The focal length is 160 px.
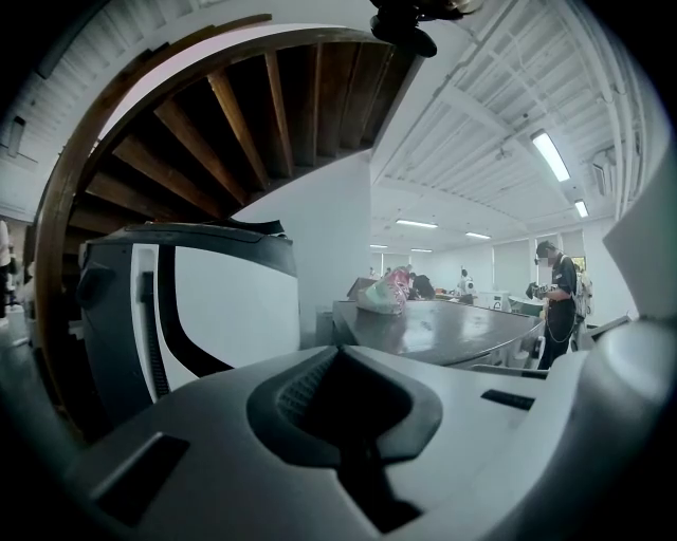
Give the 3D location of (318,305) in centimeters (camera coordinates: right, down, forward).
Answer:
(-19.5, 41.7, 173.5)

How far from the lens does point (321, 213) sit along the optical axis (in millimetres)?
1736

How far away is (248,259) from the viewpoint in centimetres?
32.1

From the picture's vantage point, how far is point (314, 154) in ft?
4.585

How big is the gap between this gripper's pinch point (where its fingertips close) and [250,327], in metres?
0.283

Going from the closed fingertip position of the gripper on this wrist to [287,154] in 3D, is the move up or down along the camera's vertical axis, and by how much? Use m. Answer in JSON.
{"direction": "up", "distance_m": 1.088}

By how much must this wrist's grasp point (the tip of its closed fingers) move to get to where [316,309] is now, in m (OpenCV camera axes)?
(-0.226, 0.398, 1.619)

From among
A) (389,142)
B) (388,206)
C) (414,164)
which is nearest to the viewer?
(389,142)

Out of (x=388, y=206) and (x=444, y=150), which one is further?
(x=388, y=206)

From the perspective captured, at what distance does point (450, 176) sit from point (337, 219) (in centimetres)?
208.7

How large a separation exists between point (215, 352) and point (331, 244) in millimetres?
1577

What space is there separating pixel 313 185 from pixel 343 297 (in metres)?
1.330

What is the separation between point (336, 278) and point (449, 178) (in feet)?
8.128

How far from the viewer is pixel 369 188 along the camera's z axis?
6.082 feet

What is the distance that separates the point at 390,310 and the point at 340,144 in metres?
1.700

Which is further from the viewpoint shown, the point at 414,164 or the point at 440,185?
the point at 440,185

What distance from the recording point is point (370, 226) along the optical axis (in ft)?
6.116

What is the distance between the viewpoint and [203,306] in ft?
0.873

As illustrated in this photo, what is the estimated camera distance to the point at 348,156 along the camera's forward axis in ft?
5.773

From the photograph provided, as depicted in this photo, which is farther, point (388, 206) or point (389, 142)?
point (388, 206)

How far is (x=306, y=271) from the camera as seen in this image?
1.717 metres

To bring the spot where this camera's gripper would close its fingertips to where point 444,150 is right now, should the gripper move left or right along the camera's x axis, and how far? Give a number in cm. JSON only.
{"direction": "right", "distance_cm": 142.5}

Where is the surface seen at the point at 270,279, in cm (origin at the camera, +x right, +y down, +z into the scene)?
(-15.0, 2.5, 34.6)

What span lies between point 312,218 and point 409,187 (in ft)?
6.240

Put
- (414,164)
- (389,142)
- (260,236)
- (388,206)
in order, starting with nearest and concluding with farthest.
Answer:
(260,236) → (389,142) → (414,164) → (388,206)

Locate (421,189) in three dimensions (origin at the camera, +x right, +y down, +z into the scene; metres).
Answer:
(1.506, -1.400, 2.480)

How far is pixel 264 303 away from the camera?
0.333 meters
